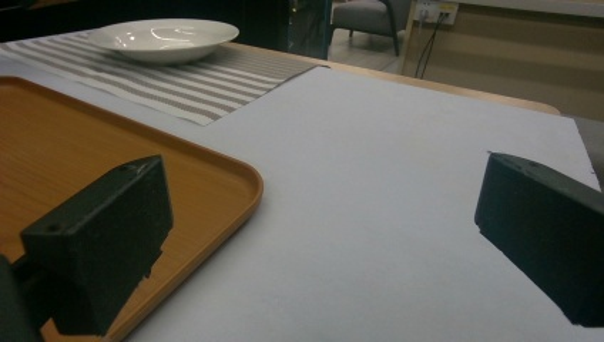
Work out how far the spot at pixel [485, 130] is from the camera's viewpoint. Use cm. 31 centimeters
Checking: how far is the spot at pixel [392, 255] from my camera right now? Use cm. 18 centimeters
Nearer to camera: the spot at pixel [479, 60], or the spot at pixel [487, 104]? The spot at pixel [487, 104]
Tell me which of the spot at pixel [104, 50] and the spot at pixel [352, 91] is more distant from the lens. The spot at pixel [104, 50]
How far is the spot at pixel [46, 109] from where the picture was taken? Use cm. 31 centimeters
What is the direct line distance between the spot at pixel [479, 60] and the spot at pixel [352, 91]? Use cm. 131 centimeters
